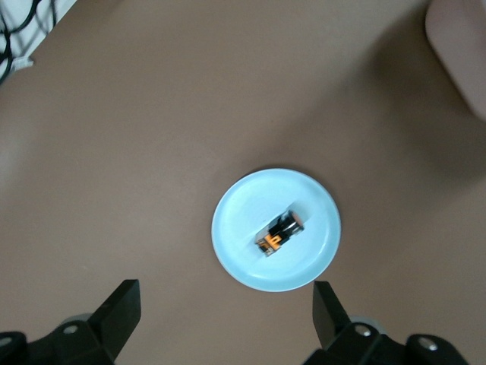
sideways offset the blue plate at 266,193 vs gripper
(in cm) 4.0 centimeters to the right
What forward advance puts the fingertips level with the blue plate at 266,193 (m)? 0.268 meters
